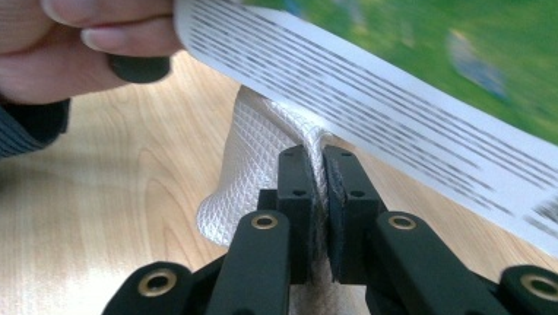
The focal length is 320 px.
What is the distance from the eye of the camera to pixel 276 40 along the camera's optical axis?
0.09m

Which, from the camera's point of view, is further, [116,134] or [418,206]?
[116,134]

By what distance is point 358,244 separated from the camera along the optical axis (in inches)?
3.08

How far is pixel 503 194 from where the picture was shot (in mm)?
91

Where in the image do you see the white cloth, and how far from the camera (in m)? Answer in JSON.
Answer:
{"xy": [256, 159], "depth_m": 0.130}

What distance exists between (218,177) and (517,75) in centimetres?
18.2

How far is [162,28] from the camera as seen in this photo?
109mm

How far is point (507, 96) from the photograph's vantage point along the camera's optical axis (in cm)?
7.6

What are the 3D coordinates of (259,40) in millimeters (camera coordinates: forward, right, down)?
(95, -6, -35)

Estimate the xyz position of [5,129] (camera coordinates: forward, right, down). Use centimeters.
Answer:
(12.3, -10.6, -1.1)

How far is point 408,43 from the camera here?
79 millimetres

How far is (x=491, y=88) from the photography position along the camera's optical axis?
0.08 meters

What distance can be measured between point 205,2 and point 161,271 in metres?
0.08

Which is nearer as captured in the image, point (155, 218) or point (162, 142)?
point (155, 218)

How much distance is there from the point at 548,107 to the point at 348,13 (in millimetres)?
53

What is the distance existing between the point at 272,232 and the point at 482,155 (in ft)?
0.21

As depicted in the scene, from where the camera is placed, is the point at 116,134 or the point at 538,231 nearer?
the point at 538,231

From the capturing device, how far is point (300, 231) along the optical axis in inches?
3.08
